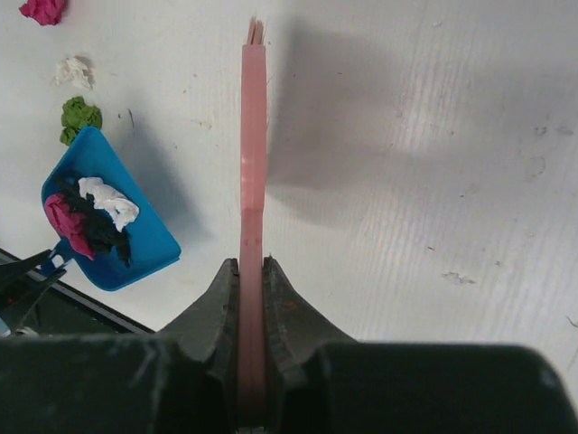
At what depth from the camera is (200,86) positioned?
295 mm

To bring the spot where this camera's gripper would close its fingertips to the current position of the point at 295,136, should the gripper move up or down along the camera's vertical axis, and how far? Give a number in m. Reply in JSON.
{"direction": "up", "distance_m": 0.075}

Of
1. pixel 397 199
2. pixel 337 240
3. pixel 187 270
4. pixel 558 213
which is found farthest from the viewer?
pixel 187 270

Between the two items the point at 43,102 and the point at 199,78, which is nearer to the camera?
the point at 199,78

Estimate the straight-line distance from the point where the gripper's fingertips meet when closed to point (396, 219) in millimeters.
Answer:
135

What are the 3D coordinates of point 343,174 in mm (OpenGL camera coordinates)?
(35, 28, -262)

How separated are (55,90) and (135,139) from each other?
0.398 feet

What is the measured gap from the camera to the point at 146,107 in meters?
0.33

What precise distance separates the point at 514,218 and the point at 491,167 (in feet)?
0.10

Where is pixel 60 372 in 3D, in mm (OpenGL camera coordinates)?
(-19, -13, -31)

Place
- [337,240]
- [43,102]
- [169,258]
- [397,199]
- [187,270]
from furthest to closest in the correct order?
[43,102] > [187,270] > [169,258] > [337,240] > [397,199]

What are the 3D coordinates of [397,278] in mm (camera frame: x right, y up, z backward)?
(72, -41, -266)

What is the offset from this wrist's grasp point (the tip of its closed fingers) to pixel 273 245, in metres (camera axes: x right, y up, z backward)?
(0.001, -0.003, -0.159)

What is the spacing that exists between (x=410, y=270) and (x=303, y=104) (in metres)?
0.13

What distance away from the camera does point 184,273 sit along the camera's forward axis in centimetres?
37.0

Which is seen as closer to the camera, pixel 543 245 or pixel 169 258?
pixel 543 245

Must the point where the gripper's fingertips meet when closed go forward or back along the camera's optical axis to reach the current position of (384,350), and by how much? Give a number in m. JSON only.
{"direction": "back", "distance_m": 0.114}

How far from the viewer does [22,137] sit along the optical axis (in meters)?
0.44

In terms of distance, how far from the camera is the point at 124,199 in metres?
0.33

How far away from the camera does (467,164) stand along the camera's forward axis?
225 millimetres

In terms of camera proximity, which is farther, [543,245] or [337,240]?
[337,240]

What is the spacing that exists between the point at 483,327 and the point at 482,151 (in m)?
0.11

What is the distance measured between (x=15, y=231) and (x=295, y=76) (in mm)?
487

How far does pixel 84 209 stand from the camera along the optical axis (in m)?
0.33

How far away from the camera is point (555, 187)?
0.688 feet

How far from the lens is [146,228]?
0.33 metres

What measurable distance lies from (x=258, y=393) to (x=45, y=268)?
0.35 m
